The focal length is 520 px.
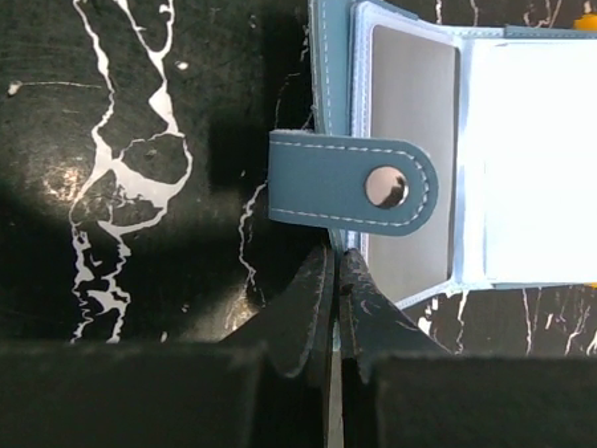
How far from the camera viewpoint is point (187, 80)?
5.43 inches

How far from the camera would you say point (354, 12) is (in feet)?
0.455

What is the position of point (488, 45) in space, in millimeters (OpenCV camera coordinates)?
(67, -63, 174)

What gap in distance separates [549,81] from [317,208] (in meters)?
0.109

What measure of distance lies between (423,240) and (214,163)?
7.1 centimetres

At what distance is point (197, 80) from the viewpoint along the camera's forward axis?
139 mm

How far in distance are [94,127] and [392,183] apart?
2.84 inches

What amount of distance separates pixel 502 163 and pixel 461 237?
0.031 m

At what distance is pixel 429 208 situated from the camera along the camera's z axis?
0.115 meters

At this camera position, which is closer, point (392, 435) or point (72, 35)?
point (392, 435)

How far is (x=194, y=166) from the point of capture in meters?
0.142

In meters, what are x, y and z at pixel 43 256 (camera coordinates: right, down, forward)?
(-0.058, 0.007, 0.124)

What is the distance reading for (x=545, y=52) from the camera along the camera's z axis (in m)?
0.174

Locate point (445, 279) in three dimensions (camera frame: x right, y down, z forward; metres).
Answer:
(0.052, 0.019, 0.179)

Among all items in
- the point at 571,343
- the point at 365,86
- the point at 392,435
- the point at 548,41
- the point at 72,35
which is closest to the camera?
the point at 392,435

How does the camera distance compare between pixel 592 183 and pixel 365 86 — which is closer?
pixel 365 86

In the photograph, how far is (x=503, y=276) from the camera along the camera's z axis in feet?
0.617

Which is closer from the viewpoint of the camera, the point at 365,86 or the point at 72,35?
the point at 72,35

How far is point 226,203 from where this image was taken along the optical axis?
0.149 meters

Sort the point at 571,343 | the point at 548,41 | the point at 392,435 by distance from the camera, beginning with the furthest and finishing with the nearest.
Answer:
the point at 571,343, the point at 548,41, the point at 392,435

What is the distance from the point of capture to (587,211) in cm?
18.0

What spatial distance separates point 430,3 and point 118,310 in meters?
0.150
